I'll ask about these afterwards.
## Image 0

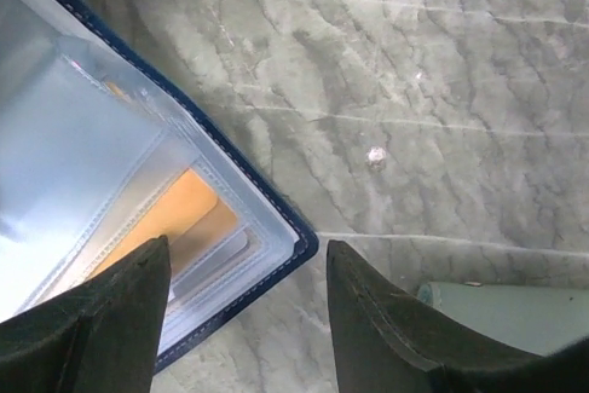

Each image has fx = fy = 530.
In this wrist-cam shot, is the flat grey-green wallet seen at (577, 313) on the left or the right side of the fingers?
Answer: right
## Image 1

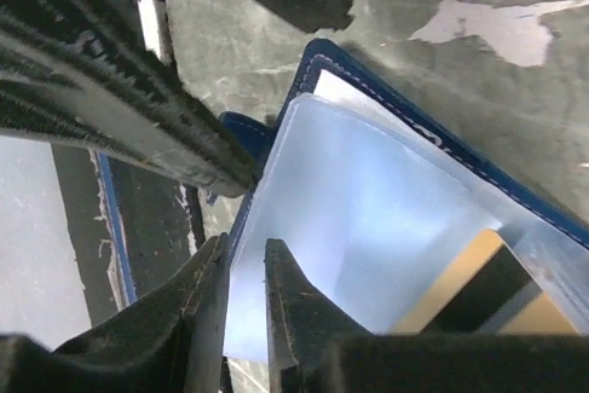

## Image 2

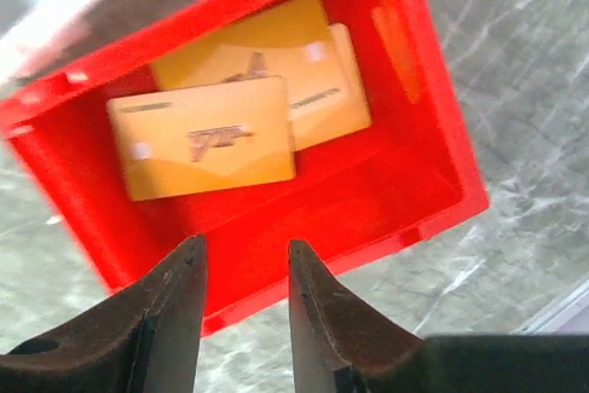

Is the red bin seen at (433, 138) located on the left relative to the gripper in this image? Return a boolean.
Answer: false
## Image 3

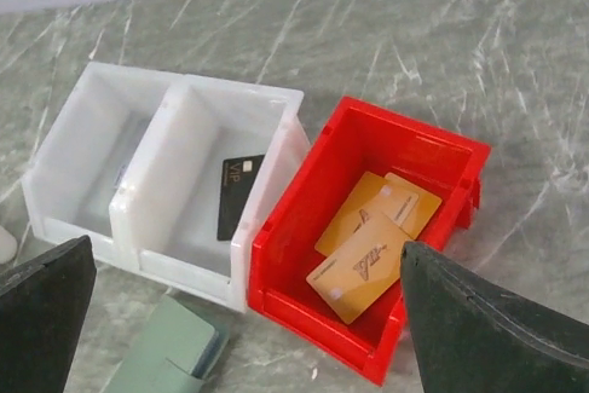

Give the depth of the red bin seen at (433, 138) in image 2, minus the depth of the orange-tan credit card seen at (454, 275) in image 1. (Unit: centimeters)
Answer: 8.8 cm
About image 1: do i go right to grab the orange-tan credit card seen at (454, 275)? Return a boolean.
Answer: true
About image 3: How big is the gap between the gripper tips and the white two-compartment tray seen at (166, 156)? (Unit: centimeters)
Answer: around 33.3 cm
